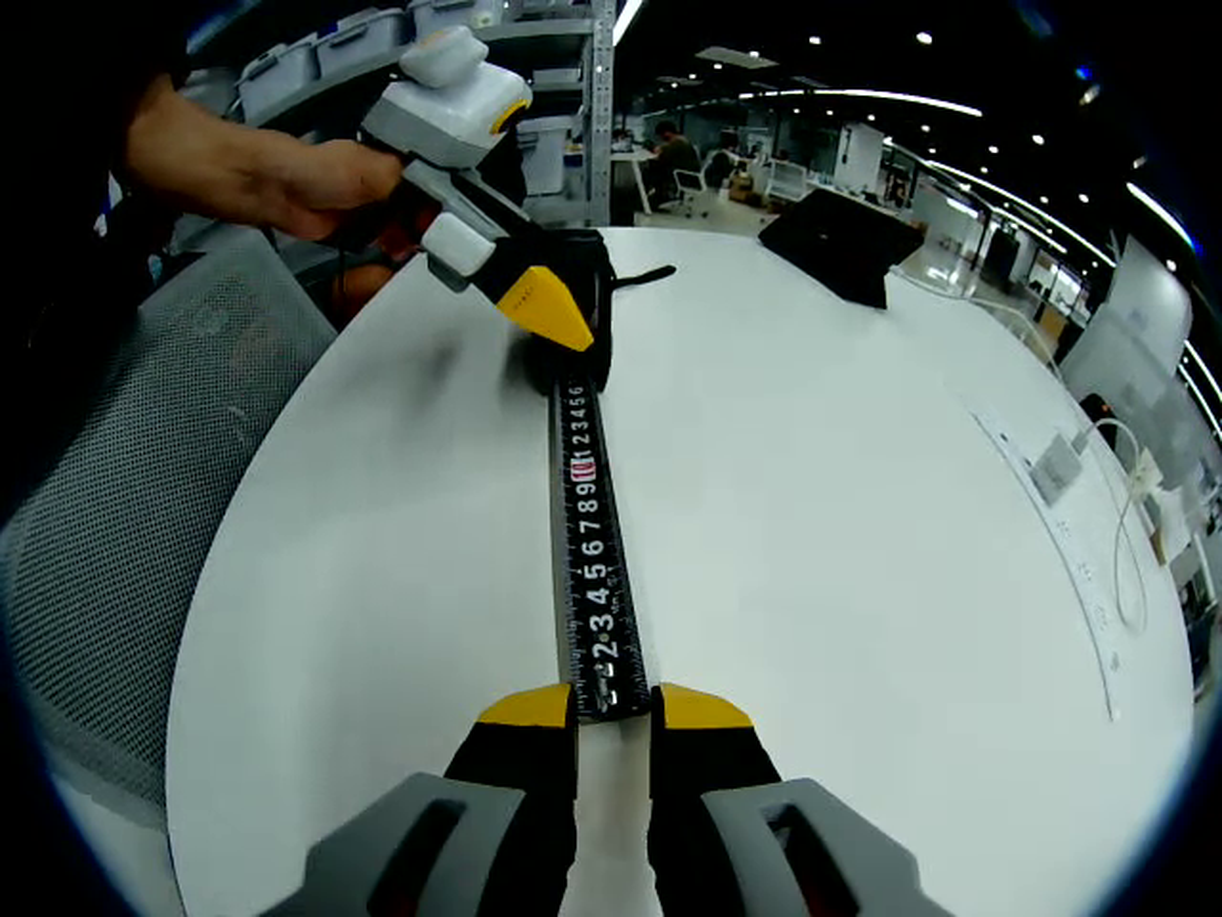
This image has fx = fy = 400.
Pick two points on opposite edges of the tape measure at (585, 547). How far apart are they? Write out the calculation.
True size: about 2.5 cm
Edge pixels: (554, 553), (622, 541)
Size in the image = sqrt((622 - 554)^2 + (553 - 541)^2) = 69 px
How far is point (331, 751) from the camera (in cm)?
10.1
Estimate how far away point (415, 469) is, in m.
0.194
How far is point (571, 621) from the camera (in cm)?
12.5
